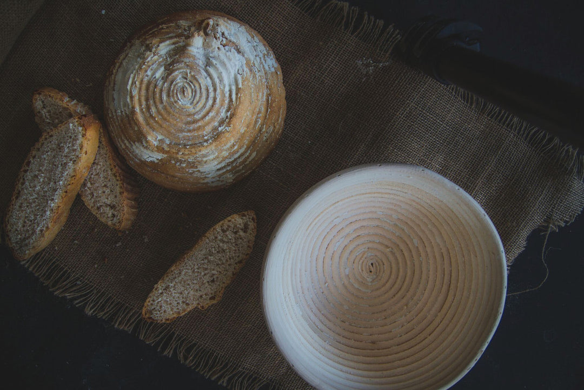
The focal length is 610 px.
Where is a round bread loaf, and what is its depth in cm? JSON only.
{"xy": [196, 102], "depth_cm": 56.3}
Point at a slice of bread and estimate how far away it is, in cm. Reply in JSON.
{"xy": [50, 184], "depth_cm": 61.9}
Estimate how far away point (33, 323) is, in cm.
68.6
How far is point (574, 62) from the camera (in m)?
0.67
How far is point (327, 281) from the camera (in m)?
0.60
